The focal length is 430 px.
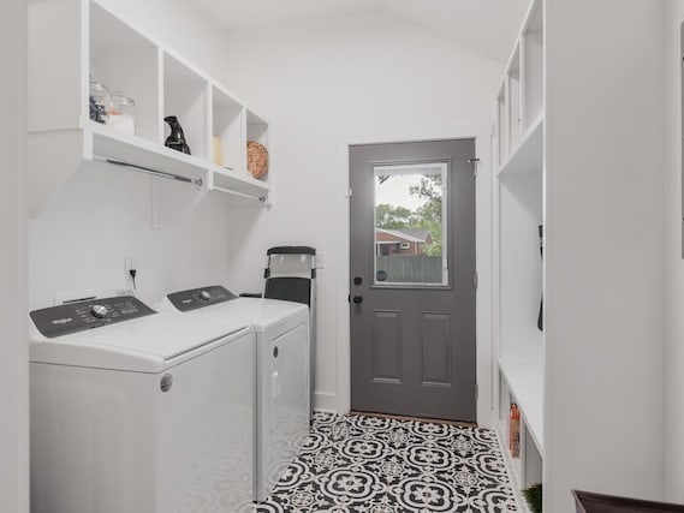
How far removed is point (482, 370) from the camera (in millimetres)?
3027

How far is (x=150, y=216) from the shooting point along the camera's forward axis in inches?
96.7

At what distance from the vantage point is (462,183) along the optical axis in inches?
120

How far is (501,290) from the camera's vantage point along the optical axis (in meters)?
2.73

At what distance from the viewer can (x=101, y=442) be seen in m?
1.39

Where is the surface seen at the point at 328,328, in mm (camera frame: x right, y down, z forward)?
(-101, 542, 3262)

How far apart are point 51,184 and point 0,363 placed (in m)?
1.32

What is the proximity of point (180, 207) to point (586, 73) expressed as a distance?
6.68ft

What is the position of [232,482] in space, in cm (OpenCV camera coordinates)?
(-46, 96, 182)

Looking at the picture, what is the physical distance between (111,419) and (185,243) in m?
1.62

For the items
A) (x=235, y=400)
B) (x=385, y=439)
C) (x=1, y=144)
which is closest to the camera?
(x=1, y=144)

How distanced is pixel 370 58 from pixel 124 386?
9.05ft

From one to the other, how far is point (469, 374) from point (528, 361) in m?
0.52

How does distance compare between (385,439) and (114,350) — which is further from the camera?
(385,439)

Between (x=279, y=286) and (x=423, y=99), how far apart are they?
169 cm

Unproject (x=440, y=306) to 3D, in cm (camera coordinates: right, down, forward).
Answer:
(70, 36, 310)

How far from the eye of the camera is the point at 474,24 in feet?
8.82

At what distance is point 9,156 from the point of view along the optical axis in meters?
0.48

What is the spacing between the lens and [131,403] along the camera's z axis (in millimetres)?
1375

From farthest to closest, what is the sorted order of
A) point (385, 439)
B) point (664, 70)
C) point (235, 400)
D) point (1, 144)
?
1. point (385, 439)
2. point (235, 400)
3. point (664, 70)
4. point (1, 144)

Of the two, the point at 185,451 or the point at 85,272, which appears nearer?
the point at 185,451

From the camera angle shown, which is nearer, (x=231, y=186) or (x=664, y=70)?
(x=664, y=70)

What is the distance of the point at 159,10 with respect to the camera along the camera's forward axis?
2.56m
